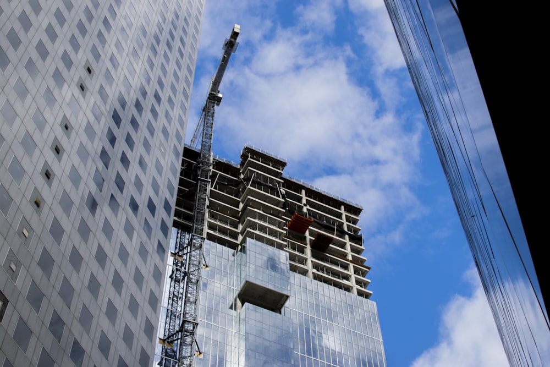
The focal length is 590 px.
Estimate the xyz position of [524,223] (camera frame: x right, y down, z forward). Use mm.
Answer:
(3157, 508, 7492)

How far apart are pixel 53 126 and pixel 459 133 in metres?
36.9

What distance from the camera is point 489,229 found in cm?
1357

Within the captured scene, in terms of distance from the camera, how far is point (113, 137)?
52625mm

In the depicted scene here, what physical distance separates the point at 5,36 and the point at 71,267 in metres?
16.3

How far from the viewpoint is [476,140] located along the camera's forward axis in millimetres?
9414

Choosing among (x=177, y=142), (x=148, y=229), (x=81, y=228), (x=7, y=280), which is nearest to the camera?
(x=7, y=280)

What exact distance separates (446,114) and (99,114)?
137ft

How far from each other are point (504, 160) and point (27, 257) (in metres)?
34.0

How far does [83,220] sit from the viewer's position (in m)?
44.1

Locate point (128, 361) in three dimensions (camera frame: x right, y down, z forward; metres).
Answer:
(-11.07, 13.42, 44.72)

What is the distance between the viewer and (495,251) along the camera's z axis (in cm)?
1466

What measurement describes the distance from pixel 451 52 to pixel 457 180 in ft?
33.2

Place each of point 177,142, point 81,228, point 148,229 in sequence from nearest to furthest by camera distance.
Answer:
point 81,228
point 148,229
point 177,142

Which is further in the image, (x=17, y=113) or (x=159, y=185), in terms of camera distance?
(x=159, y=185)

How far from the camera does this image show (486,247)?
699 inches

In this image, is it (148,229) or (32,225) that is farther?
(148,229)

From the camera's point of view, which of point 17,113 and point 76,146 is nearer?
point 17,113

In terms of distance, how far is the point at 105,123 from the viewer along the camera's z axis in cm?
5175

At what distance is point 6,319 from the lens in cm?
3216

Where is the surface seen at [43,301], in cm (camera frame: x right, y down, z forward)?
(-1416, 722, 3616)

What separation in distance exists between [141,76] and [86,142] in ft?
53.2

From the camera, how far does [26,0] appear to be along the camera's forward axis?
1715 inches
